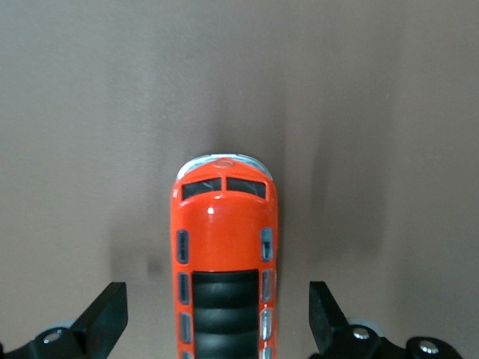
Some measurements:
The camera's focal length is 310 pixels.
Question: How far is the orange-red bus at (224, 217) from the fingertips, broken down into sideways, up-down and forward-back (millimetres)?
Answer: 5mm right / 47mm up / 35mm back

